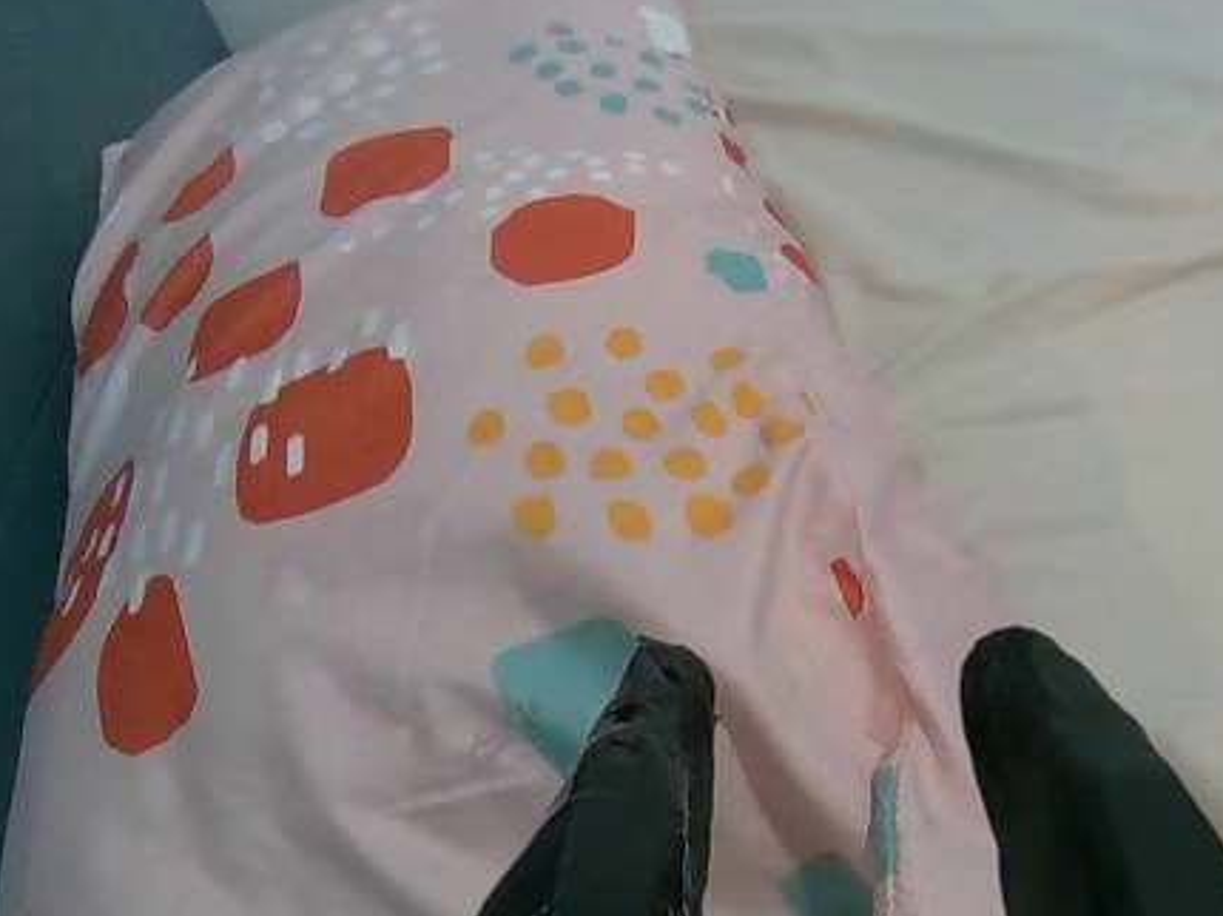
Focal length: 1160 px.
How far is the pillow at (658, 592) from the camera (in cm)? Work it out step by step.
True size ≈ 30.5 cm
Edges: (54, 610), (987, 583)
Size in pixels = √((987 − 54)² + (610 − 583)²) = 933 px
Distance = focal length × true size ÷ size in pixels = 1160 × 30.5 ÷ 933 = 37.9 cm
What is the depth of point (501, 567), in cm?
32.6
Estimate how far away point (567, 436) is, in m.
0.352
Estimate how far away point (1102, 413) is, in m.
0.514
